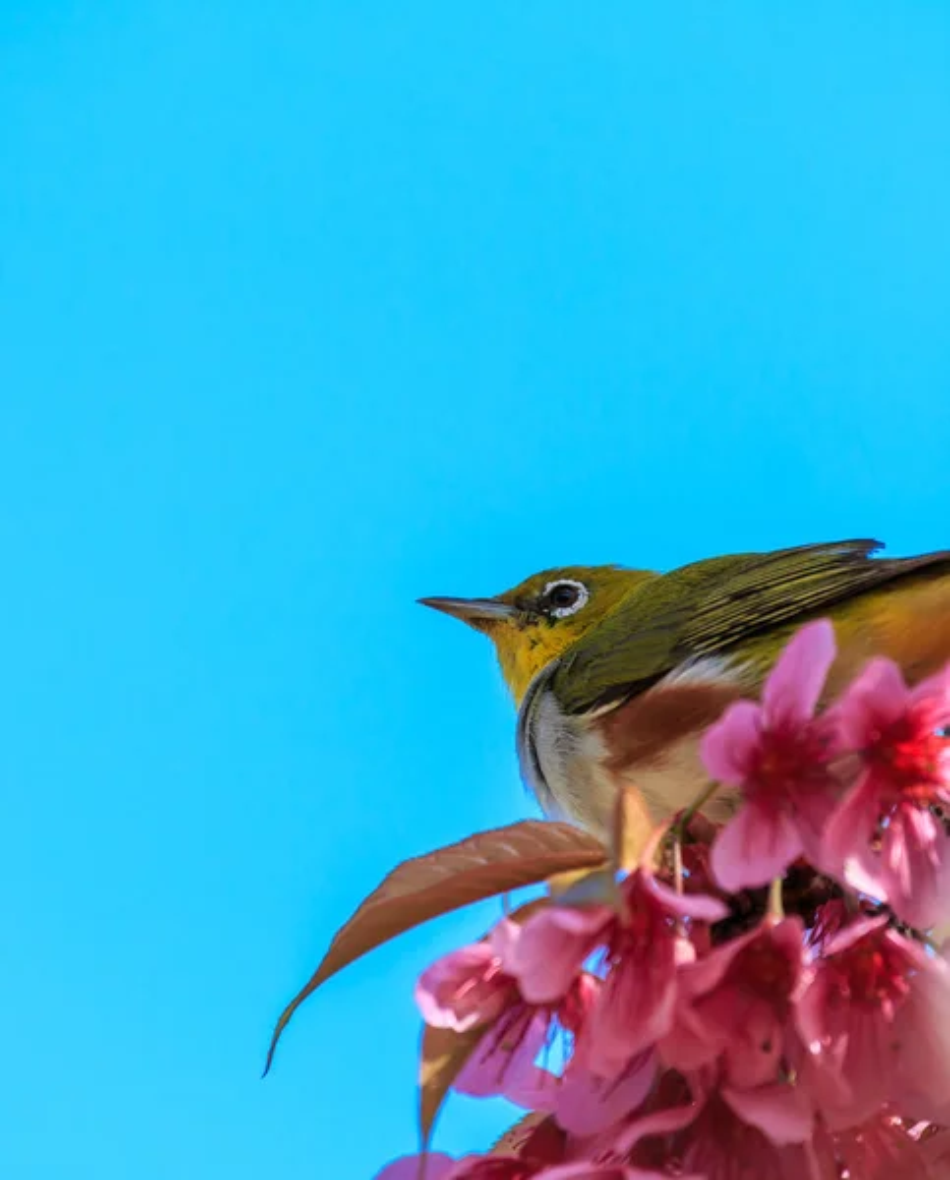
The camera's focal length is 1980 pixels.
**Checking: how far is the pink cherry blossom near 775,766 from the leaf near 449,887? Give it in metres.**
roughly 0.042 meters

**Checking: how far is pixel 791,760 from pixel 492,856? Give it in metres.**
roughly 0.040 meters

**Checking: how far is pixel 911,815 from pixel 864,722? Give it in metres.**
roughly 0.014 meters

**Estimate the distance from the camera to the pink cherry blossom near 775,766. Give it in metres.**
roughly 0.233 meters

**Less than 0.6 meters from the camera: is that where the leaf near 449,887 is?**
yes

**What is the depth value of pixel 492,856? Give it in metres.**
roughly 0.246 meters

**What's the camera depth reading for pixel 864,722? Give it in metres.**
roughly 0.231 meters

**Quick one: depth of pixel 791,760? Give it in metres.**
roughly 0.234 meters

